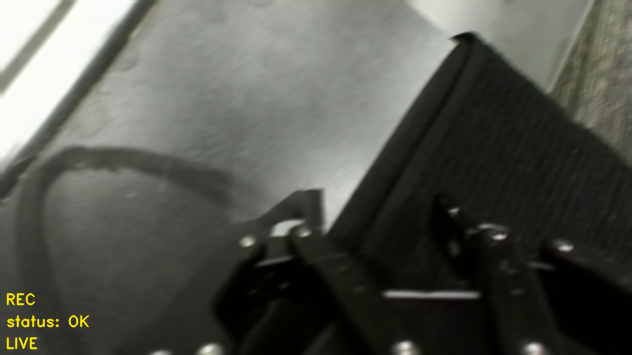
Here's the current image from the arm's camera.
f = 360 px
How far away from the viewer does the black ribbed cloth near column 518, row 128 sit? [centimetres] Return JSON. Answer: {"answer_cm": 19.9}
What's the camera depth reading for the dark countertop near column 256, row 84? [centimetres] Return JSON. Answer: {"answer_cm": 17.4}
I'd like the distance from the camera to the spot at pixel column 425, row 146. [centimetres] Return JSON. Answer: {"answer_cm": 18.4}
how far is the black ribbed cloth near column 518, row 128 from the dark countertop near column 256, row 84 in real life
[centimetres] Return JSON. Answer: {"answer_cm": 14.3}
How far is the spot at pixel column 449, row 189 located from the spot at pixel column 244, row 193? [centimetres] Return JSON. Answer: {"answer_cm": 10.3}
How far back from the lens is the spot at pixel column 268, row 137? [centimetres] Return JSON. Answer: {"answer_cm": 17.2}
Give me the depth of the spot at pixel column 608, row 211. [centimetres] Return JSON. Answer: {"answer_cm": 20.9}
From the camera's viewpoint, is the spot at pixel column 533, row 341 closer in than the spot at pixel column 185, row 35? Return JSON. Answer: {"answer": true}
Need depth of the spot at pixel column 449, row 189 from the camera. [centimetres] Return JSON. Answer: {"answer_cm": 18.5}
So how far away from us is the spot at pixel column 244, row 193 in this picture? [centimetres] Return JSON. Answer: {"answer_cm": 16.7}
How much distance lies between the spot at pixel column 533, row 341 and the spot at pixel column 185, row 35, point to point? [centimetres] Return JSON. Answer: {"answer_cm": 17.2}
